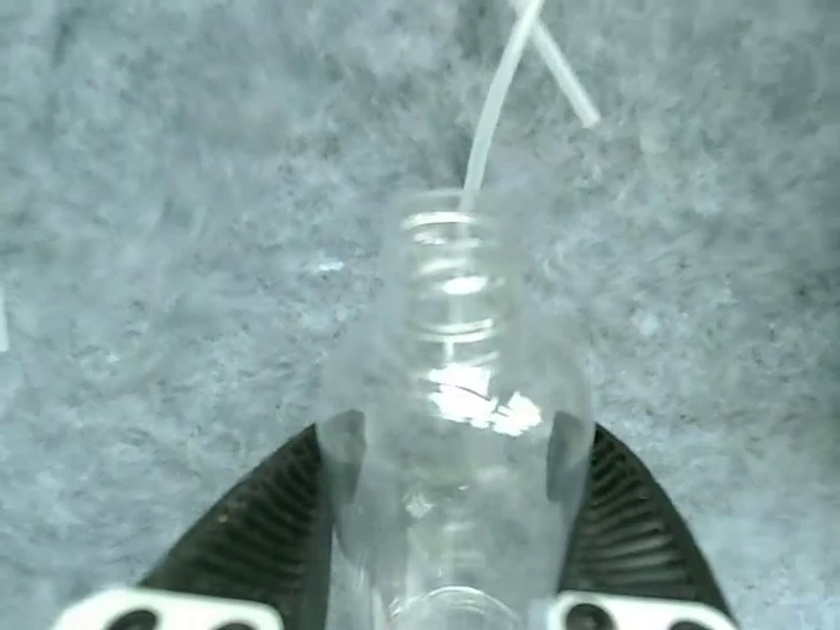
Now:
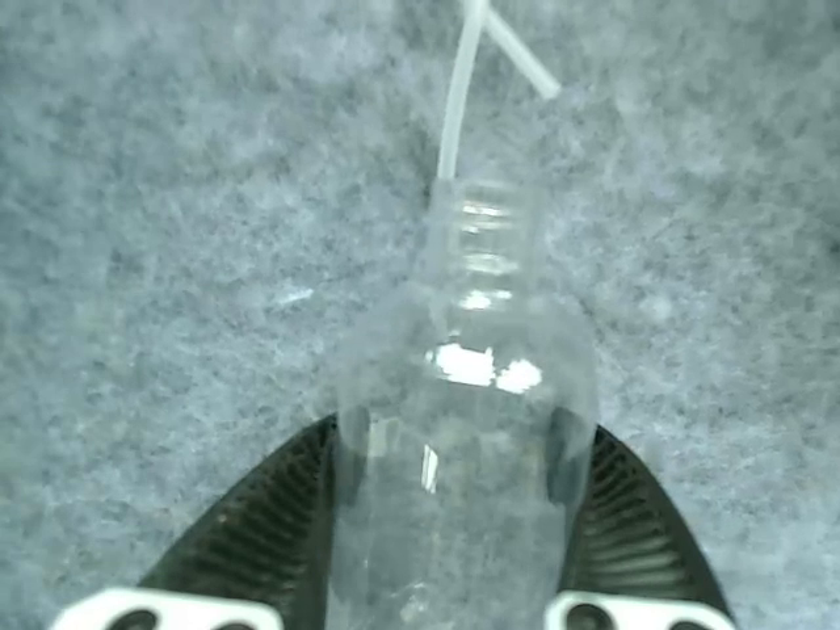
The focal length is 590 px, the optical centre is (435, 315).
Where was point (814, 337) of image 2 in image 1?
[772, 364]
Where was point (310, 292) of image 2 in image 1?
[340, 264]
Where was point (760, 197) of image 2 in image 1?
[747, 239]
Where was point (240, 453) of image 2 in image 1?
[257, 400]
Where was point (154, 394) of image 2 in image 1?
[184, 338]
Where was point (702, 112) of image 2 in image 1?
[711, 159]
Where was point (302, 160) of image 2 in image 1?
[352, 143]
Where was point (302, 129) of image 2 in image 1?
[357, 117]
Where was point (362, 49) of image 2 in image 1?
[422, 49]
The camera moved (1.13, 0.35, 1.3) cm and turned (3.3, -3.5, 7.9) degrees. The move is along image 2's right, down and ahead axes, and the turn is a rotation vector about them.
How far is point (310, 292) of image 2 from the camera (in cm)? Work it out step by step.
In image 1: (340, 264)
Lens distortion: small
Corrected for the turn = (340, 264) rotated by (-3.3, 3.5, -7.9) degrees = (373, 309)
Shift in x = 373 − 310 = 63 px
Pixels from centre = 373 − 435 = -62 px
Depth = (focal length × move right − pixels from centre × move ahead) / shift = (590 × 1.13 − (-62) × 1.3) / 63 = (666.7 − (-80.6)) / 63 = 747.3 / 63 = 11.9 cm
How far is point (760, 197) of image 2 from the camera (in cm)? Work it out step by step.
In image 1: (747, 239)
Lens distortion: small
Corrected for the turn = (747, 239) rotated by (-3.3, 3.5, -7.9) degrees = (780, 226)
Shift in y = 226 − 197 = 29 px
Pixels from centre = 226 − 315 = -89 px
Depth = (focal length × move down − pixels from centre × move ahead) / shift = (590 × 0.35 − (-89) × 1.3) / 29 = (206.5 − (-115.7)) / 29 = 322.2 / 29 = 11.1 cm
